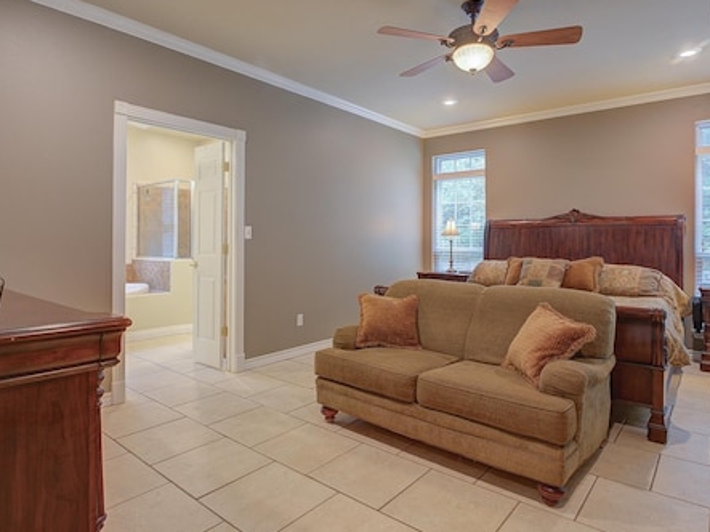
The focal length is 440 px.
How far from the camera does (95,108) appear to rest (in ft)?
10.7

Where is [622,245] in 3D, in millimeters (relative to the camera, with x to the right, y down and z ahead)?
(3028, -232, 4762)

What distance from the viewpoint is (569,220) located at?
16.9 ft

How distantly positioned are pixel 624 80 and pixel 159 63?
4406 millimetres

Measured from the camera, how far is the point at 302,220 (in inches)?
187

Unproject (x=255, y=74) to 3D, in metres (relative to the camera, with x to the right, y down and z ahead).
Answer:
(-0.95, -1.87, 4.22)

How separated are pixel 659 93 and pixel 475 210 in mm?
2543

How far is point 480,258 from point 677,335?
2811 millimetres

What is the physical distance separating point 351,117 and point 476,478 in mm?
4200

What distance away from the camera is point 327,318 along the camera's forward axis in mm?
5137

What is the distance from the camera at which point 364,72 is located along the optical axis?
420cm

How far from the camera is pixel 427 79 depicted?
4313 mm

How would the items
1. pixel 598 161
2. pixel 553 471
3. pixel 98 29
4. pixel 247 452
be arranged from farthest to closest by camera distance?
pixel 598 161
pixel 98 29
pixel 247 452
pixel 553 471

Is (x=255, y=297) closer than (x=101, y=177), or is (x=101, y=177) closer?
(x=101, y=177)

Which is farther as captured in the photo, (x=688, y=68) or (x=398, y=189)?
(x=398, y=189)

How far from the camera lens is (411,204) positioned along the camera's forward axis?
20.8 ft

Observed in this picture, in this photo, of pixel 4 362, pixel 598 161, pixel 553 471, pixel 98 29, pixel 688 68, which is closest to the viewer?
pixel 4 362

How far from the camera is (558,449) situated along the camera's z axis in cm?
205

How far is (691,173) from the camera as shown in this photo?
4.43 m

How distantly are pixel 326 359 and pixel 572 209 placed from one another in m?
3.84

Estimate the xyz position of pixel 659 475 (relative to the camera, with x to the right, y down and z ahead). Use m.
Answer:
(1.64, 1.12, 2.32)

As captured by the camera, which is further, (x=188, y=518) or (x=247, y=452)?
(x=247, y=452)

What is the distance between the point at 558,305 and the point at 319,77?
3.16m
